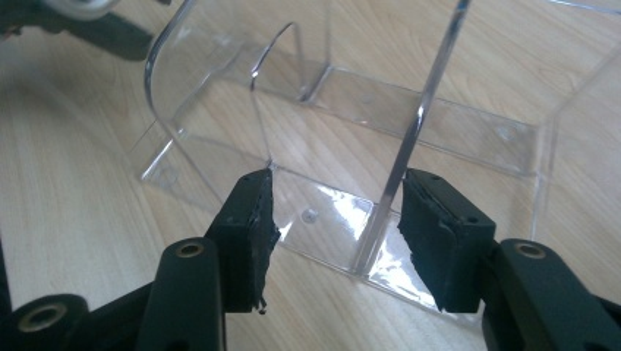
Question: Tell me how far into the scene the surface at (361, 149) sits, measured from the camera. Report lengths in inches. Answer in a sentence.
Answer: The surface at (361, 149) lies at roughly 8.6 in from the camera.

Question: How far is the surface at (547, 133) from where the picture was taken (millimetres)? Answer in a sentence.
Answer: The camera is separated from the surface at (547, 133) by 216 mm.

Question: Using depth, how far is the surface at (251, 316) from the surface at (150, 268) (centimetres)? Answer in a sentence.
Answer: The segment joining the surface at (251, 316) and the surface at (150, 268) has a length of 6.8 cm.

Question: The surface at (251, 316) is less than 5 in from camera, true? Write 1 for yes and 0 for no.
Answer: 0

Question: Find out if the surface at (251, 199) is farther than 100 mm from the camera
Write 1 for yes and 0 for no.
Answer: 0

